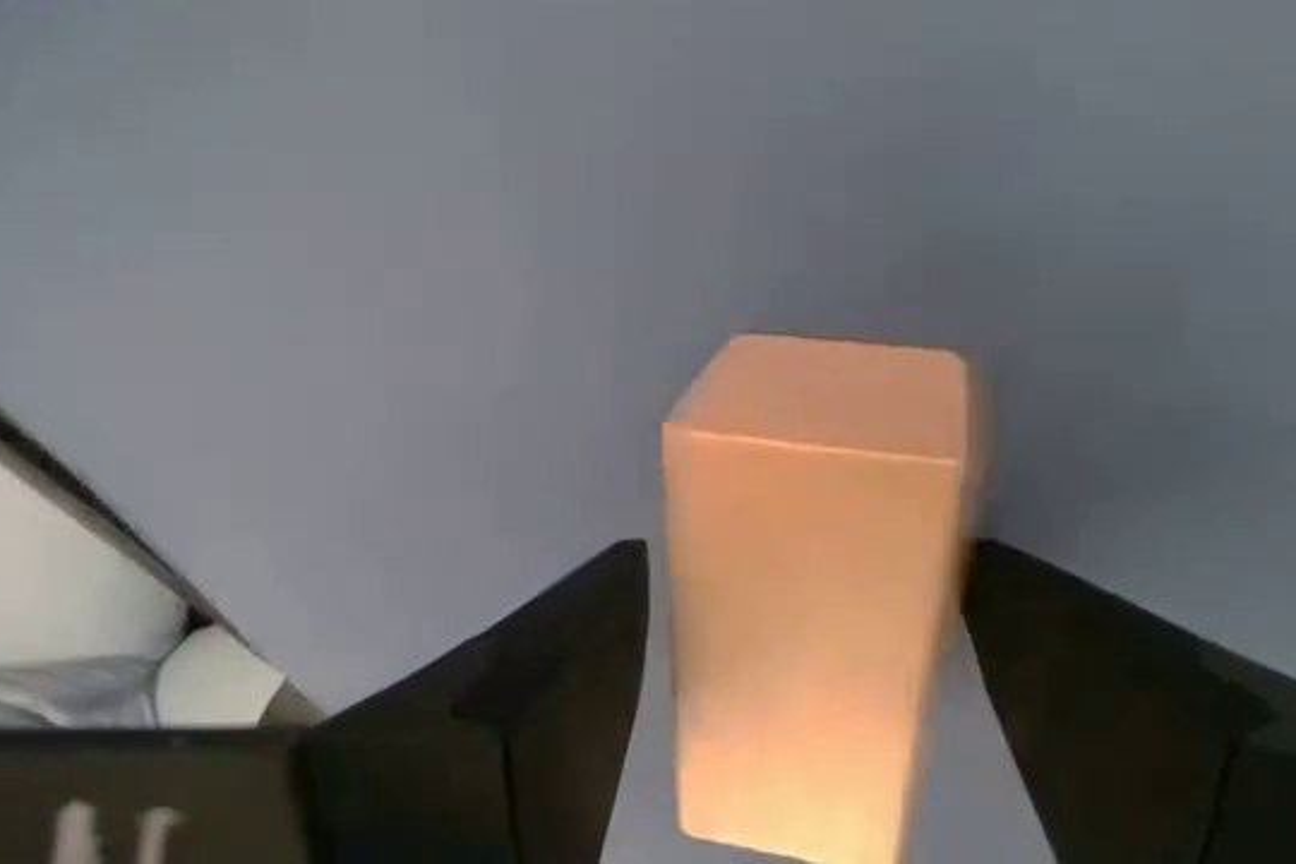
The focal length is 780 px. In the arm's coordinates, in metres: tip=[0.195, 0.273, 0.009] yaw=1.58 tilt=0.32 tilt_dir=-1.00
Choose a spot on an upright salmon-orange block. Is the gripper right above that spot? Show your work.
Upright salmon-orange block: at (819, 589)
Going straight down, the gripper lands at: (806, 566)
Gap right in the image ≈ 0.004 m
Gap up in the image ≈ 0.011 m, after correcting for the viewing angle (in raw pixels, the point is below the landing spot)
Image right, in the arm's axes = (cos(yaw), sin(yaw)) = (cos(1.58), sin(1.58)) = (-0.009, 1.000)
Image up, in the arm's axes = (-sin(yaw), cos(yaw)) = (-1.000, -0.009)
Move = gap right * image right + gap up * image up = 0.004 * (-0.009, 1.000) + 0.011 * (-1.000, -0.009) = (-0.011, 0.004) m
Goal = tip + move = (0.195, 0.273) + (-0.011, 0.004) = (0.184, 0.277) m
Length of the move = sqrt((-0.011)^2 + 0.004^2) = 0.012 m
Lined up (within 0.02 m)? 0.012 < 0.02, so yes
